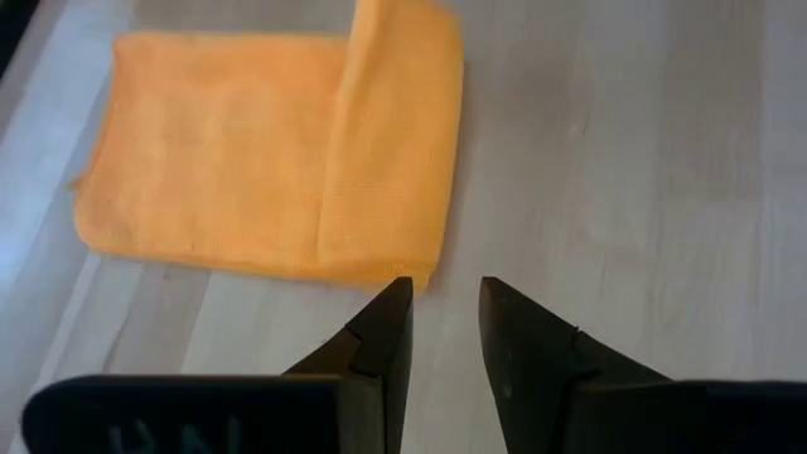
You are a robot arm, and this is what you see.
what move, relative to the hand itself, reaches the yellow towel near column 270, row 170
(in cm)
9.5 left, then 0.5 up, then 15.2 forward

